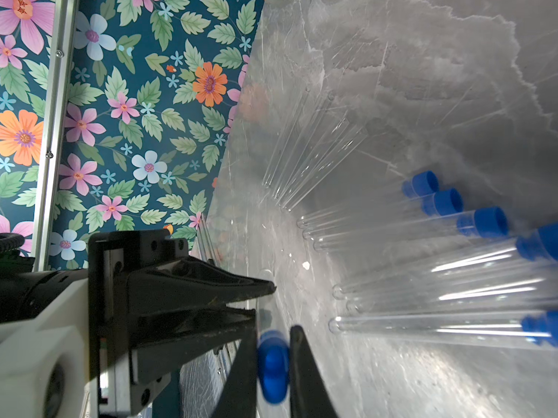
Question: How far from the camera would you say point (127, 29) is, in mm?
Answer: 547 mm

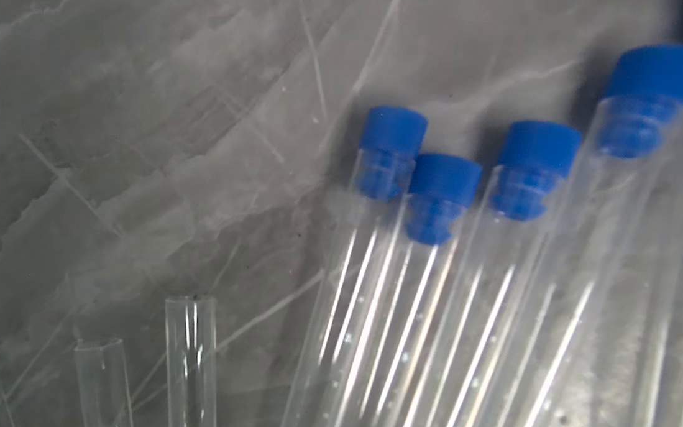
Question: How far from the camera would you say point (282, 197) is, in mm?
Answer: 124 mm

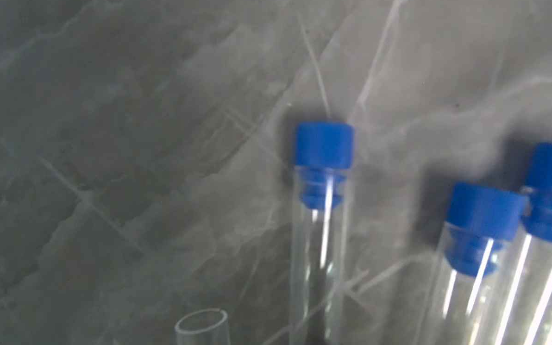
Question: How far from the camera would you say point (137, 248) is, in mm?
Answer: 110 mm

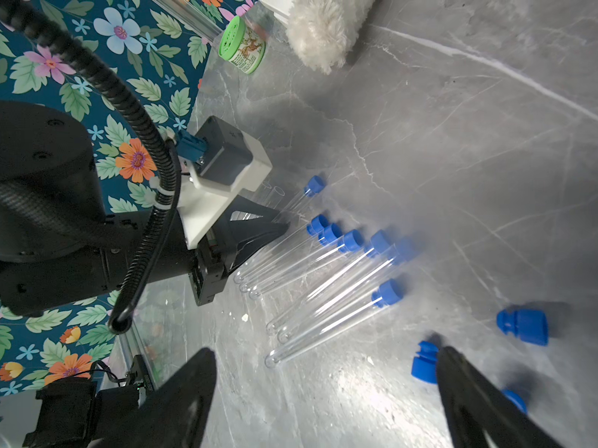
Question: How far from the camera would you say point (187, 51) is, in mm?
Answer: 697 mm

